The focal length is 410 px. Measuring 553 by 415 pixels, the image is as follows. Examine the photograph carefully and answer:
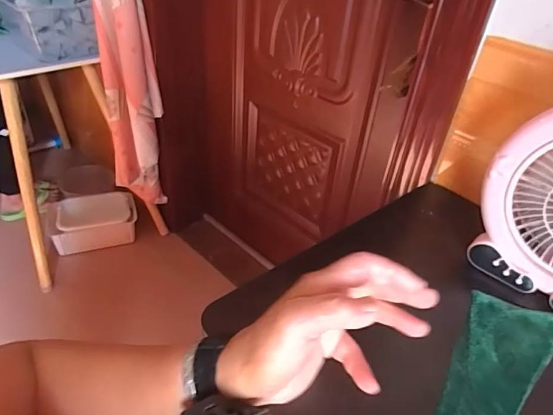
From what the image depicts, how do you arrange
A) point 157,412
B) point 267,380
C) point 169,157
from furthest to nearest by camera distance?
point 169,157
point 157,412
point 267,380

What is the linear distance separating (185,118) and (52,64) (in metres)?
0.572

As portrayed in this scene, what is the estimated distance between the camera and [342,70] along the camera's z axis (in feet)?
3.354

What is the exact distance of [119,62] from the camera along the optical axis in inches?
45.82

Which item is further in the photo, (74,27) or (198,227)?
(198,227)

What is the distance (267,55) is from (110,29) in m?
0.431

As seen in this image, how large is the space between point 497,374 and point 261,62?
1.122 m

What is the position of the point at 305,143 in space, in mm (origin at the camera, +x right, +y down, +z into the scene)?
(85, -188, 1206)

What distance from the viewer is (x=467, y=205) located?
2.360 feet

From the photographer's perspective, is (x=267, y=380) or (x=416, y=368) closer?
(x=267, y=380)

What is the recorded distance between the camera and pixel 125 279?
157.9 centimetres

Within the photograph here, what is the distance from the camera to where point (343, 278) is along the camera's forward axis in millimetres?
279

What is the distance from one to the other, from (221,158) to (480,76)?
114.4cm

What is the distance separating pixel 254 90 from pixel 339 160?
14.42 inches

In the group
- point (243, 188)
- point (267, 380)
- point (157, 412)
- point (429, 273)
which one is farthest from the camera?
point (243, 188)

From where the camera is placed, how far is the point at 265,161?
1381 mm

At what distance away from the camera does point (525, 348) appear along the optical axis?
0.244 metres

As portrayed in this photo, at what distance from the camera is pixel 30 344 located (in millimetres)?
350

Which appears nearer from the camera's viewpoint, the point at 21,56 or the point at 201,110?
the point at 21,56

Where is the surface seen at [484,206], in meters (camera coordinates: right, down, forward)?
(0.271, -0.002, 0.536)

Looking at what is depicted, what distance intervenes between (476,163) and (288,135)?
2.143 feet

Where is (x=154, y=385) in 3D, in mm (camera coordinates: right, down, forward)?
(-88, 128, 297)

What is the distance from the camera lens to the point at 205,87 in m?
1.560
